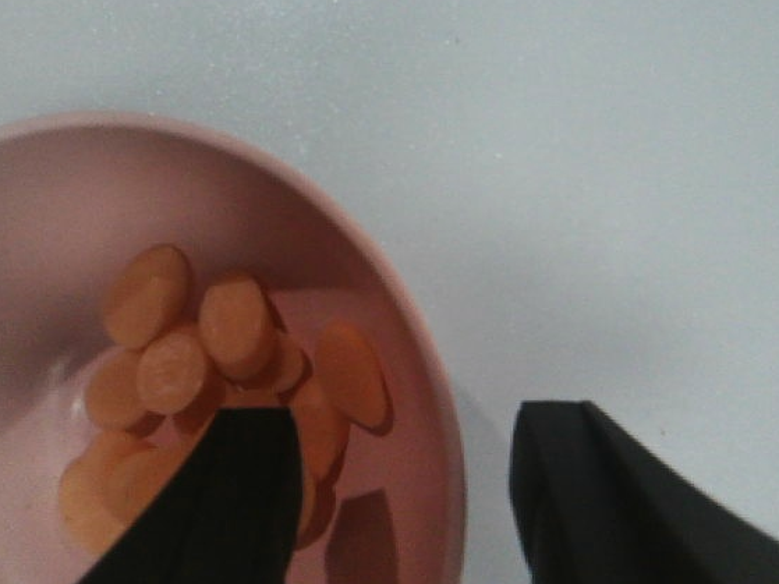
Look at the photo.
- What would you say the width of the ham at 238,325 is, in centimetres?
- That'd be about 1.8 cm.
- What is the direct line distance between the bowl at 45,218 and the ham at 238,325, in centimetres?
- Estimated: 4.9 cm.
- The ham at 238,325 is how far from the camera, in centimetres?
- About 16.5 cm from the camera.
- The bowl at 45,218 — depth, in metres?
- Roughly 0.155 m from the viewpoint.
